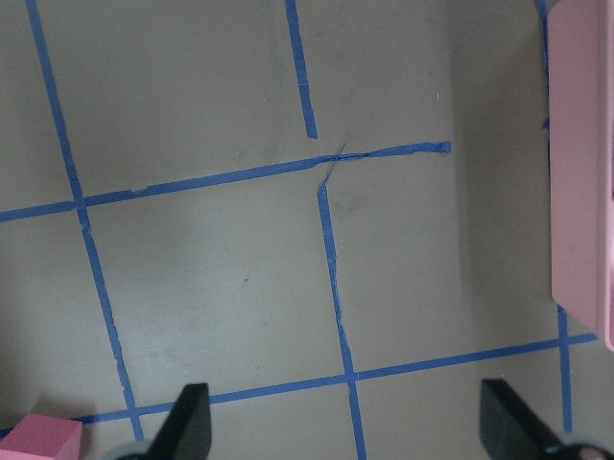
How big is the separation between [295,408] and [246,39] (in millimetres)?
389

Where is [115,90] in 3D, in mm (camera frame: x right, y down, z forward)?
(-186, -136, 429)

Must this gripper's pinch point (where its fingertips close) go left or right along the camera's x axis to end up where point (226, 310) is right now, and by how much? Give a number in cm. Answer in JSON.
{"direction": "left", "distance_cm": 9.8}

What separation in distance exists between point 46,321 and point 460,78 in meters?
0.493

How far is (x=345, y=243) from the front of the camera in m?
0.461

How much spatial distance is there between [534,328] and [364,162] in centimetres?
26.0

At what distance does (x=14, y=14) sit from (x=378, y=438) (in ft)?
1.872

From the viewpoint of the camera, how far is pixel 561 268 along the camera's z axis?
1.456 feet

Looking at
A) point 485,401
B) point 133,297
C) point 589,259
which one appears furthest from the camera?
point 133,297

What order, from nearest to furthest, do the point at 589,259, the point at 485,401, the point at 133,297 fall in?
the point at 485,401 < the point at 589,259 < the point at 133,297

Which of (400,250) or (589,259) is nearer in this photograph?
(589,259)

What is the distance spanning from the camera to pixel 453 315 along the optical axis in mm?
478

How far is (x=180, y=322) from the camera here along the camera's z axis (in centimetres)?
47.3

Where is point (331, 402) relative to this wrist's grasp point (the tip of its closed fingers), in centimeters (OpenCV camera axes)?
(1.4, 13.3, 33.3)

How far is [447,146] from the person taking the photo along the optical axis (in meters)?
0.443

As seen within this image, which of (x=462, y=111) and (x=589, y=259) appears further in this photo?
(x=462, y=111)

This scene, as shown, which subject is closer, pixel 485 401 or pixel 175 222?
pixel 485 401

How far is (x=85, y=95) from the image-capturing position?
42.9 cm

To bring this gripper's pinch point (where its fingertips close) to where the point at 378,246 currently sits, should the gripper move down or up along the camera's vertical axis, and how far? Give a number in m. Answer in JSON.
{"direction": "up", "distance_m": 0.042}

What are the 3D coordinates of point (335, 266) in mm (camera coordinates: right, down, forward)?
(28, 37, 466)

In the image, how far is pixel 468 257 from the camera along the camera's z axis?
466 mm

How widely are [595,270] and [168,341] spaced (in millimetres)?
417

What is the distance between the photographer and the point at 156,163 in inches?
17.41

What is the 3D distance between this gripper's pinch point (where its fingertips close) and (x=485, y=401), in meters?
0.049

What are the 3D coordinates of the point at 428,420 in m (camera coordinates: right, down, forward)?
(0.135, 0.212, 0.500)

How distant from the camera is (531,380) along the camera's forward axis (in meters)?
0.494

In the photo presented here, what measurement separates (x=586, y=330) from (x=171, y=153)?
1.570 ft
